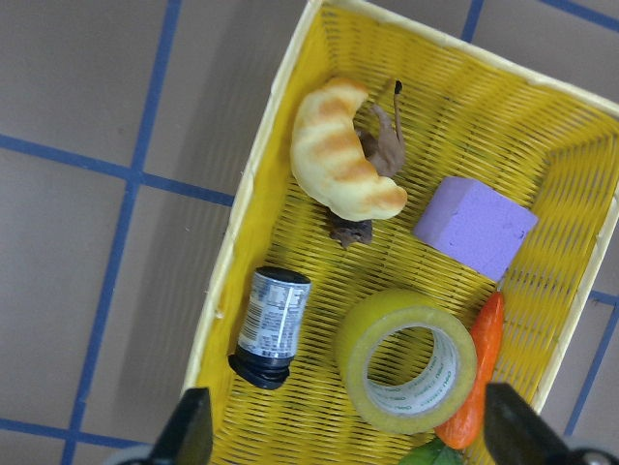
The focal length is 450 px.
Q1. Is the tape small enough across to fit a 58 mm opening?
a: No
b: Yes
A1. a

